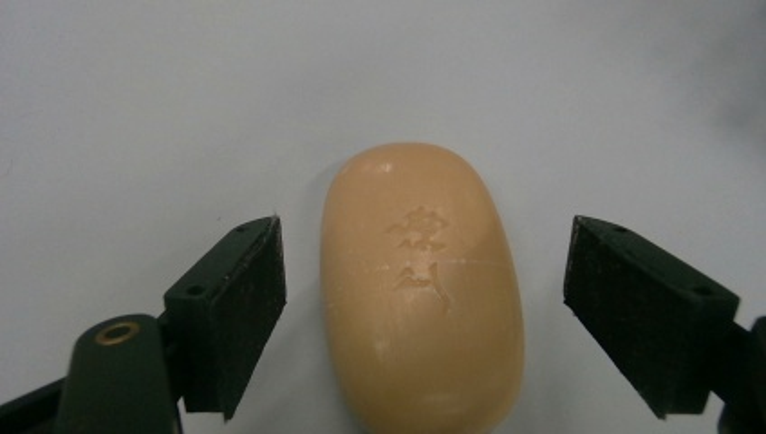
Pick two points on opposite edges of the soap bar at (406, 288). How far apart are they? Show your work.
Physical size ≈ 5.5 cm
Edge pixels: (322, 288), (517, 288)
Size in the image = 517 − 322 = 195 px
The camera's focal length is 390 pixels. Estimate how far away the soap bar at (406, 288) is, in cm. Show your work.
Depth = focal length × physical size ÷ size in the image = 390 × 5.5 ÷ 195 = 11.0 cm
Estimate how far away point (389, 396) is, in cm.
9.5
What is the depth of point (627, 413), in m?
0.12
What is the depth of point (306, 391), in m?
0.12
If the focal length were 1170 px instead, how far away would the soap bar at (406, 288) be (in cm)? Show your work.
Depth = focal length × physical size ÷ size in the image = 1170 × 5.5 ÷ 195 = 33.0 cm
